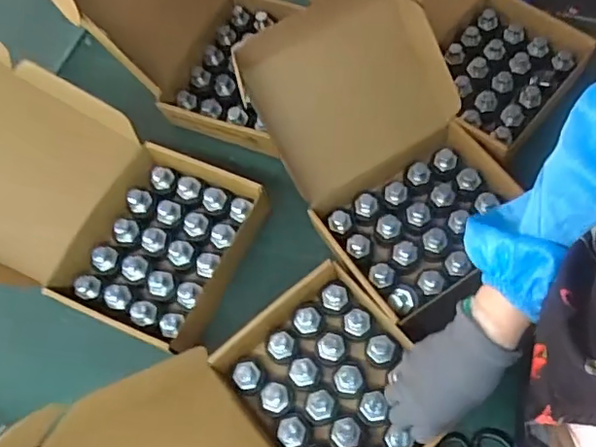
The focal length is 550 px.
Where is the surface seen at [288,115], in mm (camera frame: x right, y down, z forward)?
(-9, -122, 624)

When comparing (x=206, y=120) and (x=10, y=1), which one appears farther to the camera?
(x=10, y=1)

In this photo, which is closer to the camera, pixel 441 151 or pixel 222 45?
pixel 441 151

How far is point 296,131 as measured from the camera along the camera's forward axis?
63.4 centimetres

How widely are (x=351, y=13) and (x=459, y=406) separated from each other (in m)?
0.41

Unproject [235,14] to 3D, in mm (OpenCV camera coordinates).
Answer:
(-87, -301, 806)

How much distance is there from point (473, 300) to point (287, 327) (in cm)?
24.3

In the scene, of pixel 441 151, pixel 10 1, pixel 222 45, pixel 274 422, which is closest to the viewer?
pixel 274 422

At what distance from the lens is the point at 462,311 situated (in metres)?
0.47

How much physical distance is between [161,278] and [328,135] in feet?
0.83

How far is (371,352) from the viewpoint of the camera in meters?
0.58

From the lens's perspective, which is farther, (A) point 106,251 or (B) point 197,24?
(B) point 197,24

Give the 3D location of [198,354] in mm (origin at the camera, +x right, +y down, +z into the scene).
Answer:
(-91, 122, 530)

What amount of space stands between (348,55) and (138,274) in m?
0.35

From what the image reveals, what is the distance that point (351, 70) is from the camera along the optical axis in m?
0.62

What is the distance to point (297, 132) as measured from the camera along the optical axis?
636mm

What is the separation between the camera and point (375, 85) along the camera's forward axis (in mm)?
635

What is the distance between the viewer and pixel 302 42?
1.937ft

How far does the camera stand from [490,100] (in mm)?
693

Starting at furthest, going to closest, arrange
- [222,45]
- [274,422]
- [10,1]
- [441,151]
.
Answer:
[10,1], [222,45], [441,151], [274,422]

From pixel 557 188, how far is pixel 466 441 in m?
0.29

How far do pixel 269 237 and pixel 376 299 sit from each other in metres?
0.16

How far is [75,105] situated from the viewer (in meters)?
0.70
